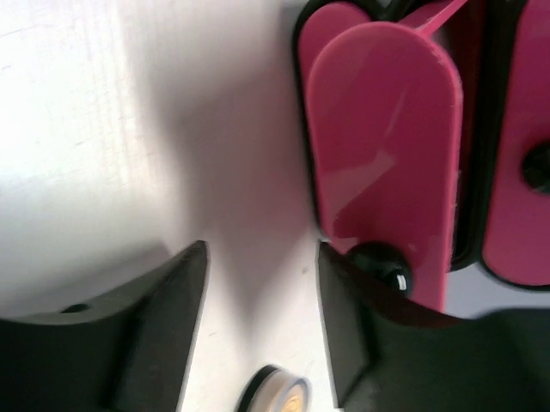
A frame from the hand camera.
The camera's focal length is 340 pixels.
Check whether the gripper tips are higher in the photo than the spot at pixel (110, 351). yes
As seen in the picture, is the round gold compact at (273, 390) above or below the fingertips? below
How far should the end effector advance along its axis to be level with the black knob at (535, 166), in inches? 1.8 in
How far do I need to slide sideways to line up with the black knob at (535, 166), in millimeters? right by 141 mm
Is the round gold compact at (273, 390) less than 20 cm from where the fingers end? yes
